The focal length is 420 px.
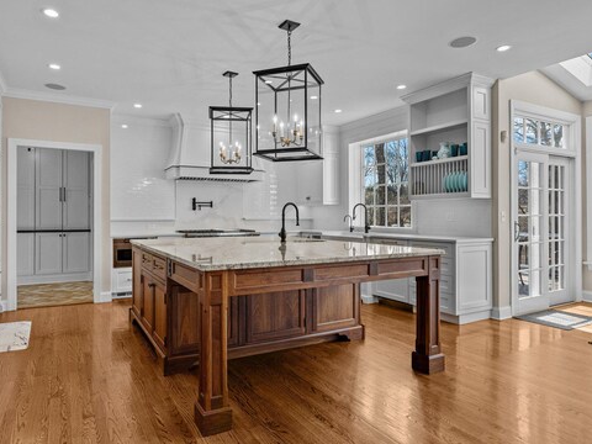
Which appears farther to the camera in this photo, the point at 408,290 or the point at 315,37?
the point at 408,290

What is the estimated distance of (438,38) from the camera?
3.69 meters

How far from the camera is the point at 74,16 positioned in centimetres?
311

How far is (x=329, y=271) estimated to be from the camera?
2.58 m

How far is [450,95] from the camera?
500 centimetres

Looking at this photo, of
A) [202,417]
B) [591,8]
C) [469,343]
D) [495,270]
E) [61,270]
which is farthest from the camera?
[61,270]

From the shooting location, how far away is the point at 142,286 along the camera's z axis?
378 centimetres

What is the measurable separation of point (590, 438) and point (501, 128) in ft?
11.1

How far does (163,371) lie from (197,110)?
13.0ft

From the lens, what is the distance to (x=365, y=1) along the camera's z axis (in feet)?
9.96

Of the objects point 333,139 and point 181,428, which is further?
point 333,139

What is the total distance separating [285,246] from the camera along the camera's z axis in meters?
3.32

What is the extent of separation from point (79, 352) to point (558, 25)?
469cm

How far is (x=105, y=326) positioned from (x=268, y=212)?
3562 millimetres

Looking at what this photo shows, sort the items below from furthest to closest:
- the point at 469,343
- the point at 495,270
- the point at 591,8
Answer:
the point at 495,270 > the point at 469,343 > the point at 591,8

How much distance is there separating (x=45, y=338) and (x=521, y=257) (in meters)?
5.12

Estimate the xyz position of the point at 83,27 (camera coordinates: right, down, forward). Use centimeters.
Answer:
(-172, -156, 329)

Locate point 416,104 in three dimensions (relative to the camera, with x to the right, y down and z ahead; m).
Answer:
(1.48, -1.46, 5.33)

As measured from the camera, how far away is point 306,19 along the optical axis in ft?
10.6

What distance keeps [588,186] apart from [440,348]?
12.0ft

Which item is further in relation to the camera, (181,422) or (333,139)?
(333,139)

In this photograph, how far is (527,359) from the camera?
11.2 feet

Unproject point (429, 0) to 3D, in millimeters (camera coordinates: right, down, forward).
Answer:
(940, -1565, 3046)
